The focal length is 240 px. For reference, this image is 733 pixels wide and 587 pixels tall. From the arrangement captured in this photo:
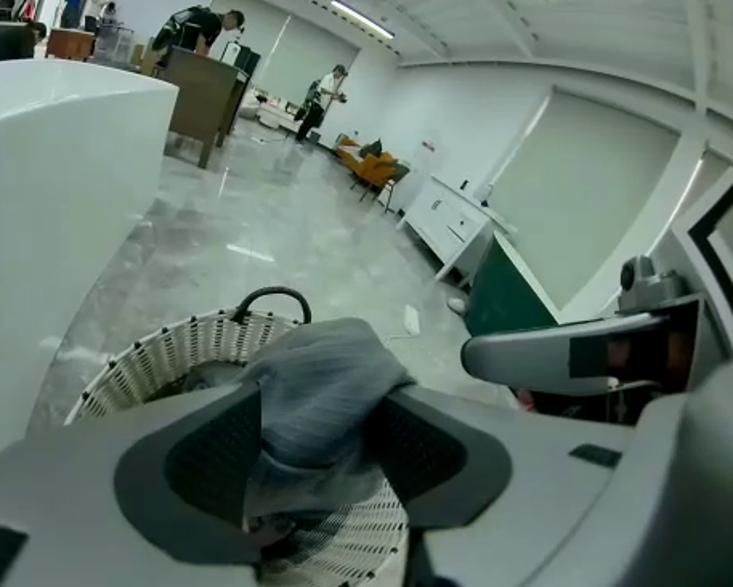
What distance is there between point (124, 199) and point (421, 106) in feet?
14.927

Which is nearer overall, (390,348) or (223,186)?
(390,348)

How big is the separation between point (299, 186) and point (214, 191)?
100.6cm

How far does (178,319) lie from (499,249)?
191.3 cm

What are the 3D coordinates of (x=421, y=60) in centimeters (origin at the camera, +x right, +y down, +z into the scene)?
(127.0, -435.1, 345.1)

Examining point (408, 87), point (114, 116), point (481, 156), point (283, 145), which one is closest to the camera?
point (114, 116)

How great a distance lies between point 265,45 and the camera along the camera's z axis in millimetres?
3068

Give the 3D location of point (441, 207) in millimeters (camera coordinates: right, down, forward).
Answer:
(800, -866, 2419)

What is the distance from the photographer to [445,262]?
230.5 cm

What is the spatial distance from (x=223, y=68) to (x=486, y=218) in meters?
2.293

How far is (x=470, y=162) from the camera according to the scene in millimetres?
2746

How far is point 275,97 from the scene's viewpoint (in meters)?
3.860

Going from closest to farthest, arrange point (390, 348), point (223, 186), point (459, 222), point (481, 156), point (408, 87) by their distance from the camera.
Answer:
point (390, 348), point (223, 186), point (459, 222), point (481, 156), point (408, 87)

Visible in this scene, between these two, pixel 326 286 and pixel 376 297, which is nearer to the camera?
pixel 326 286

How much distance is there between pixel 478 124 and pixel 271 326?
11.814 feet

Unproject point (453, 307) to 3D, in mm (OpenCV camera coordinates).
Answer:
(702, 117, 1983)

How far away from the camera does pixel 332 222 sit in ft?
6.099

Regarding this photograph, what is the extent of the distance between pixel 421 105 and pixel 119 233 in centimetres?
462.5

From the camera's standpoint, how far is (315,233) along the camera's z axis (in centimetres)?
153.9

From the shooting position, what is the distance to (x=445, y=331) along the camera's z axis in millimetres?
1627

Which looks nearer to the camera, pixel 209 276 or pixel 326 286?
pixel 209 276

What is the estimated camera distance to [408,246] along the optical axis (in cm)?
255.9

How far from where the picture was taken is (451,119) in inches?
118.24
